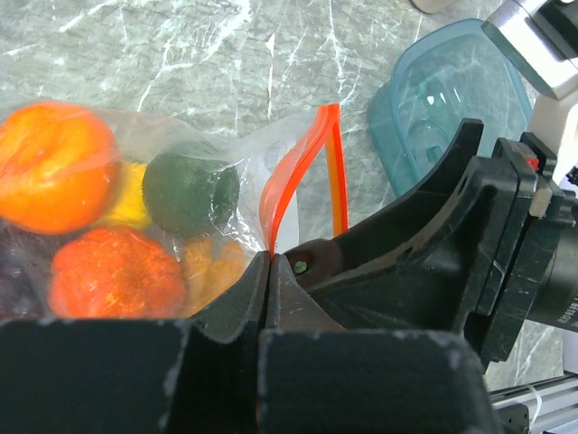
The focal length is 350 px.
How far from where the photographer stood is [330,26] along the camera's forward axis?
423mm

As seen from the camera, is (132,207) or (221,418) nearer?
(221,418)

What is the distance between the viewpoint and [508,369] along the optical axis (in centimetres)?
54.9

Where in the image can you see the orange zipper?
(298, 172)

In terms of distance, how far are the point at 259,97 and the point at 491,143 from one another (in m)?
0.400

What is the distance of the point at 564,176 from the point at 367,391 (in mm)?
143

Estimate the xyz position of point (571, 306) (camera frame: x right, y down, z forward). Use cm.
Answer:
(11.1, 3.4, 13.6)

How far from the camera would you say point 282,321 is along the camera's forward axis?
0.078 metres

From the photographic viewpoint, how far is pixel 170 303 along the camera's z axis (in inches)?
9.23

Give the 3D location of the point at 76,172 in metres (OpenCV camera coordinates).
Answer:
(-0.129, -0.029, 0.213)

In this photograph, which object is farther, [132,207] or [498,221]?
[132,207]

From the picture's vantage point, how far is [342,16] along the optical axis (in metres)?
0.433

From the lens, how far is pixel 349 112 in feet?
1.410

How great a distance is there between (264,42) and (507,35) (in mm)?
302

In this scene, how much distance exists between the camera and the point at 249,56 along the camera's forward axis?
372mm

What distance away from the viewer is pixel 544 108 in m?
0.141

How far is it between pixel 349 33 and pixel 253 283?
0.424 meters

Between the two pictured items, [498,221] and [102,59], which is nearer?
[498,221]
